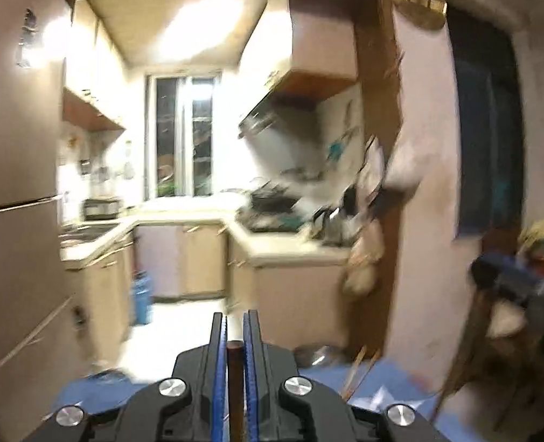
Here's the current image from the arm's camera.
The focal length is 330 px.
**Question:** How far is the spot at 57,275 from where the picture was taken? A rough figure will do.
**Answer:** The camera is 35 in from the spot at 57,275.

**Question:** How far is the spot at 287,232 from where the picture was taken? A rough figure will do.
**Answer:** The camera is 83 in from the spot at 287,232.

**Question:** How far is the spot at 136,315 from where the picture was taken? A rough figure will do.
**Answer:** The camera is 95 in from the spot at 136,315.

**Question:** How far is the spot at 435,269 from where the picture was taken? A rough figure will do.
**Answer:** The camera is 57 in from the spot at 435,269.

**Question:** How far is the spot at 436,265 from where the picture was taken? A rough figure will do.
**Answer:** The camera is 57 in from the spot at 436,265.

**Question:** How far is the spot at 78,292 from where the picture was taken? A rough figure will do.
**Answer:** The camera is 53 in from the spot at 78,292.

